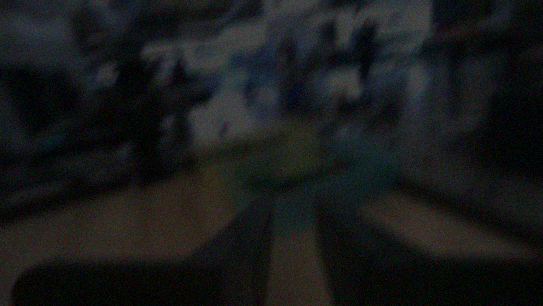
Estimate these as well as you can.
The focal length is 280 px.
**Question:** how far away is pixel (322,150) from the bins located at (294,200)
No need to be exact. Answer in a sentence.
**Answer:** The vector from the bins located at (294,200) to pixel (322,150) has a length of 25 cm.

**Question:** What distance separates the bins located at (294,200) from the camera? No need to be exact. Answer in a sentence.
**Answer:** Along the camera's viewing axis, the bins located at (294,200) are 35 cm out.

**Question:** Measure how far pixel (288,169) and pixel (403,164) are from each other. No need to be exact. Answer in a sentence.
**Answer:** As the crow flies, pixel (288,169) to pixel (403,164) is 228 cm.

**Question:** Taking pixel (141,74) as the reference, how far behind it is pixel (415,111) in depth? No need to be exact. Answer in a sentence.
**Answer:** Depth-wise, pixel (415,111) exceeds pixel (141,74) by 316 cm.

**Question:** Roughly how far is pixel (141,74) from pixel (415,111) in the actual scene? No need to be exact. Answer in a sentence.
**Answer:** A string stretched from pixel (141,74) to pixel (415,111) would measure 387 cm.

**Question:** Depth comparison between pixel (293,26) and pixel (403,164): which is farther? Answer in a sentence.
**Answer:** Ranking pixel (293,26) and pixel (403,164) by depth, the farther comes out as pixel (293,26).

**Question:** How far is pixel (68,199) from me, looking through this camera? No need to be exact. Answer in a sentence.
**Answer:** From where the picture was taken, pixel (68,199) is about 59 cm away.

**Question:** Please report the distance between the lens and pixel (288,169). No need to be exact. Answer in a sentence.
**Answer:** The picture puts pixel (288,169) at a depth of 56 cm.

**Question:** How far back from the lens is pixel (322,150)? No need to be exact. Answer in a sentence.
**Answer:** In camera coordinates, pixel (322,150) has a depth of 58 cm.

